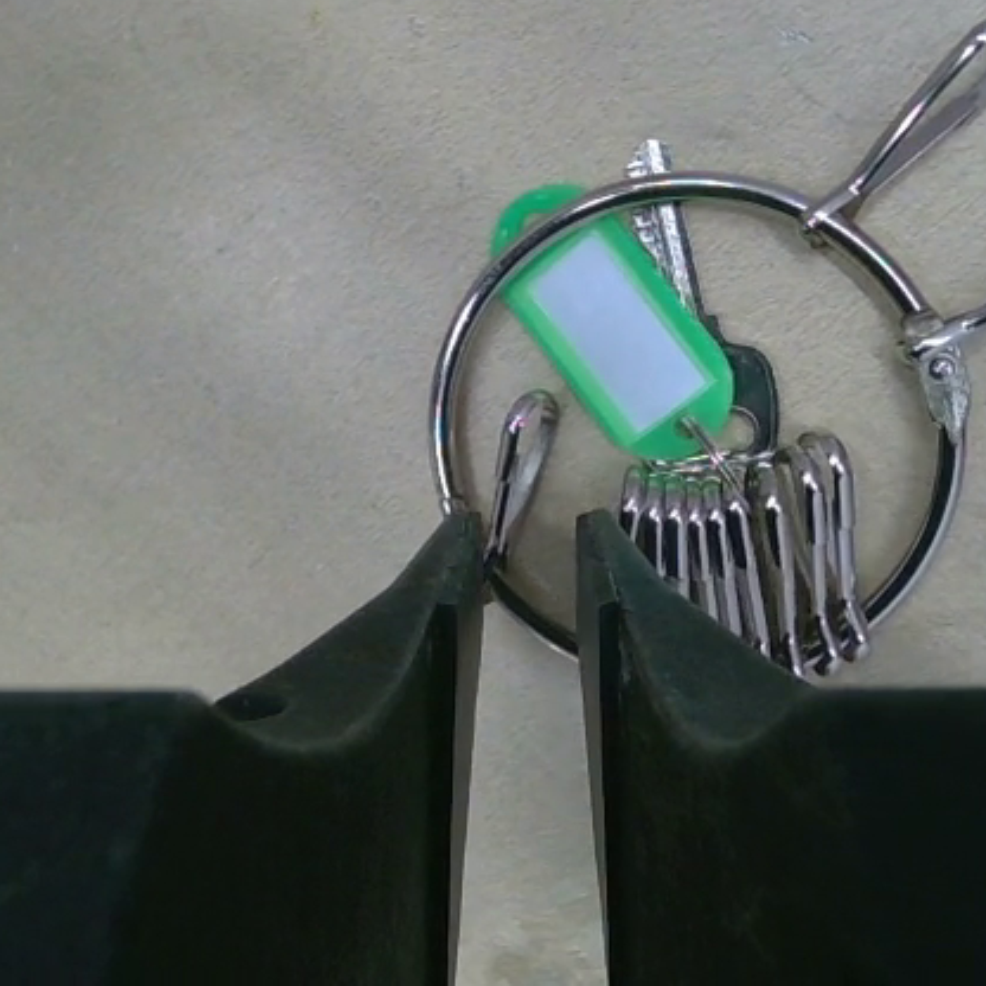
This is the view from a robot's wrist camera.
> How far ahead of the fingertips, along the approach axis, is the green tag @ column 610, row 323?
24 millimetres
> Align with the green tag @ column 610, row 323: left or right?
right
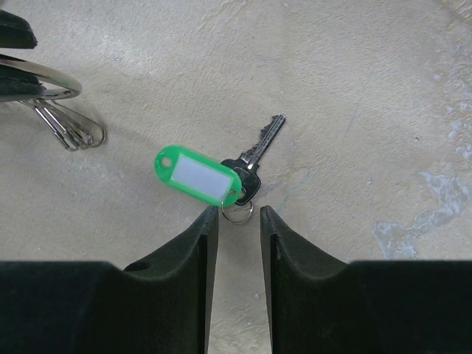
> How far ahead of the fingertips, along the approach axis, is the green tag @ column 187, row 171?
19 millimetres
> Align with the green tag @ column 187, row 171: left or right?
left
